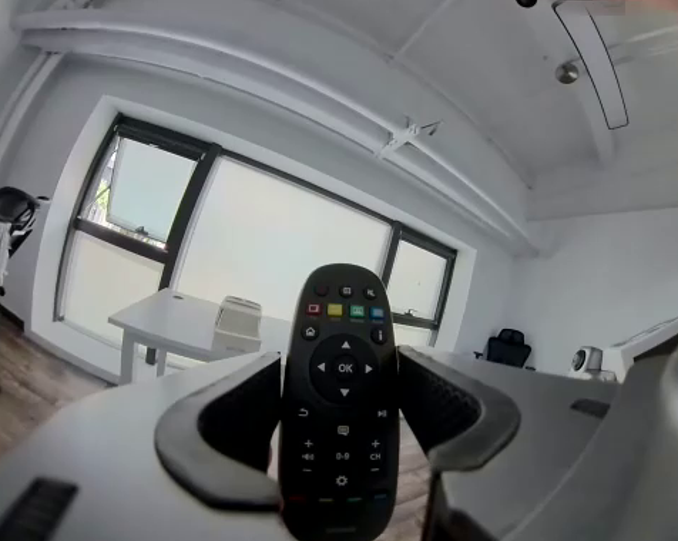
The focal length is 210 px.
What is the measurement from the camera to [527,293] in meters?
2.224

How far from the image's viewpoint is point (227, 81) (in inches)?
33.51

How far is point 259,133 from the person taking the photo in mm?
1170

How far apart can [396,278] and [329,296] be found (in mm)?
2006

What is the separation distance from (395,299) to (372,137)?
1460 mm

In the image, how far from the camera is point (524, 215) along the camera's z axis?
2296 millimetres

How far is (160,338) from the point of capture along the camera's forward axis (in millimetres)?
577

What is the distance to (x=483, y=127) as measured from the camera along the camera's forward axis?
1859 mm

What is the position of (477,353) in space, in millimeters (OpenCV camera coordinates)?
(1513, 941, 2080)

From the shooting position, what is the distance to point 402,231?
1960mm

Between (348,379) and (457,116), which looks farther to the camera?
(457,116)

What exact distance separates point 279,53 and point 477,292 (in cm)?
261.6

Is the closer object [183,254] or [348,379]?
[348,379]

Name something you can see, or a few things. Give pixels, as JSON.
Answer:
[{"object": "black remote control", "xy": [339, 460]}]

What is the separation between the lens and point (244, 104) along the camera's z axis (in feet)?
3.614

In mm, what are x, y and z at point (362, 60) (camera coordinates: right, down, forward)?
(196, -1676, 1255)

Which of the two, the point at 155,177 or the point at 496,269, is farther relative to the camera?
the point at 496,269

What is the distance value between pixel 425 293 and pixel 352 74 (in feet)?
7.023
